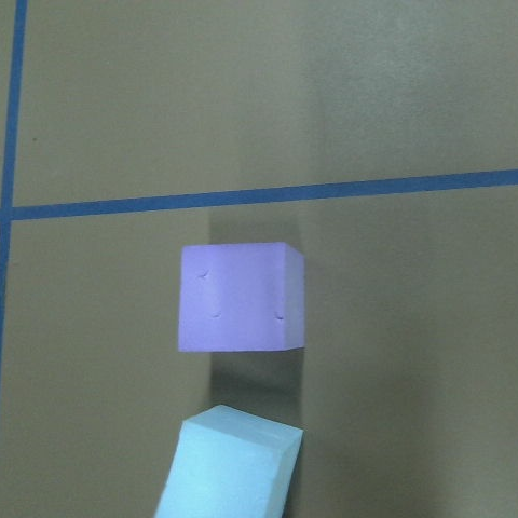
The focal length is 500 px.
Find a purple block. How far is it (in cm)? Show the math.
Position in the image: (241, 297)
Opposite edges: (241, 243), (241, 352)
Size in pixels = 352 - 243 = 109 px
Physical size ≈ 6.1 cm
Distance from the camera = focal length * physical size / size in pixels = 500 * 6.1 / 109 = 28.0 cm
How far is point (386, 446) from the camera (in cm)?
31.4
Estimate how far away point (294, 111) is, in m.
0.35
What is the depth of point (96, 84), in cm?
37.7
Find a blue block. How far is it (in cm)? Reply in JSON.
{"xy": [230, 464], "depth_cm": 26.5}
